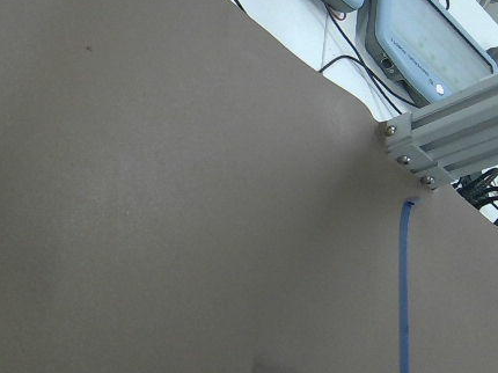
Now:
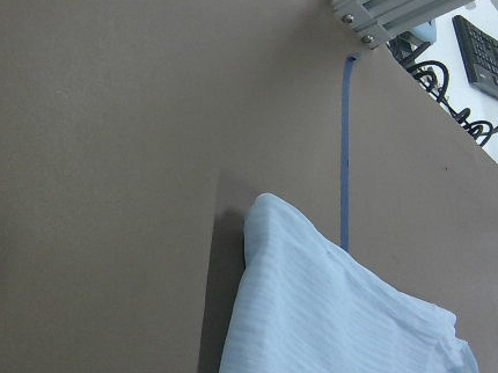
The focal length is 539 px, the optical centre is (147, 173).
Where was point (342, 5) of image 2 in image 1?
[397, 146]
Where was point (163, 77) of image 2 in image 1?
[191, 253]
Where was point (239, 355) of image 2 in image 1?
out of view
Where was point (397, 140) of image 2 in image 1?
[466, 291]
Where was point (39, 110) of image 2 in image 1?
[46, 313]
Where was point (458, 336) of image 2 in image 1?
out of view
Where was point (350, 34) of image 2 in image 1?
[407, 175]
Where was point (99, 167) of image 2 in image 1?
out of view
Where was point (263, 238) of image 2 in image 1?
out of view
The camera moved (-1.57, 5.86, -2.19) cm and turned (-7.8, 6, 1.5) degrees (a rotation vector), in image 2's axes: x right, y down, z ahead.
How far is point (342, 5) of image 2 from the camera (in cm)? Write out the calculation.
In image 1: (397, 146)
Lens distortion: small
Without the rotation = (397, 146) rotated by (7.8, -6, -1.5) degrees = (333, 68)
Shift in y = 68 − 5 = 63 px
Pixels from centre = 68 − 173 = -105 px
Depth = (focal length × move down − pixels from centre × move ahead) / shift = (539 × 5.86 − (-105) × (-2.19)) / 63 = (3158.54 − 229.95) / 63 = 2928.59 / 63 = 46.5 cm
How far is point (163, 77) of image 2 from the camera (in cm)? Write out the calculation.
In image 1: (191, 253)
Lens distortion: small
Without the rotation = (191, 253) rotated by (7.8, -6, -1.5) degrees = (135, 178)
Shift in y = 178 − 77 = 101 px
Pixels from centre = 178 − 173 = 5 px
Depth = (focal length × move down − pixels from centre × move ahead) / shift = (539 × 5.86 − 5 × (-2.19)) / 101 = (3158.54 − (-10.95)) / 101 = 3169.49 / 101 = 31.4 cm
